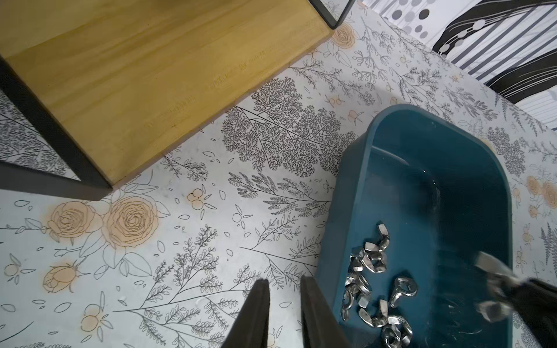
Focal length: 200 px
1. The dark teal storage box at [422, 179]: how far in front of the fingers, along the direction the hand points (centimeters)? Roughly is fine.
Estimated 15 cm.
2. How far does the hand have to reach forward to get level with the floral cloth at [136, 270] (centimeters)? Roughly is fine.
4 cm ahead.
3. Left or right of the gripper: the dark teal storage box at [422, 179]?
Going by the photo, right.
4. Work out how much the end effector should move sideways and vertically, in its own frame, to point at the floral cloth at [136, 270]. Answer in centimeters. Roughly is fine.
Shift 11 cm left and 5 cm down.
